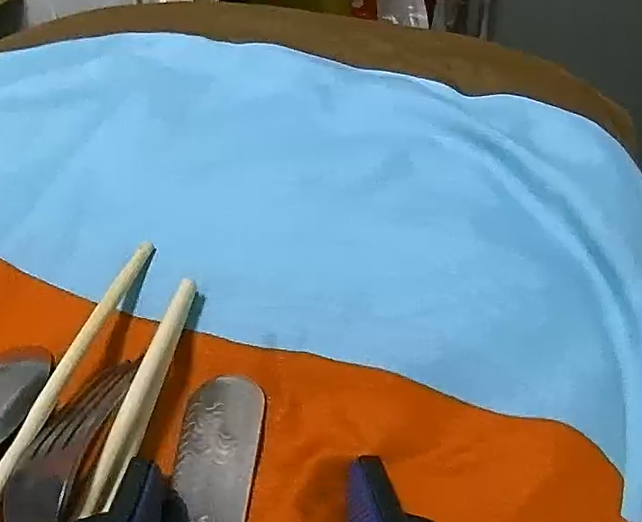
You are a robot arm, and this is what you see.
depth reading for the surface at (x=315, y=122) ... 20.2 cm
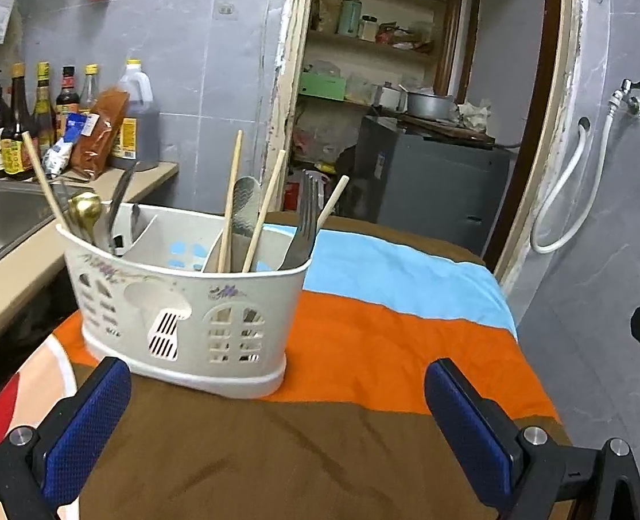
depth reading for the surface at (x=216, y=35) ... 63.9 cm
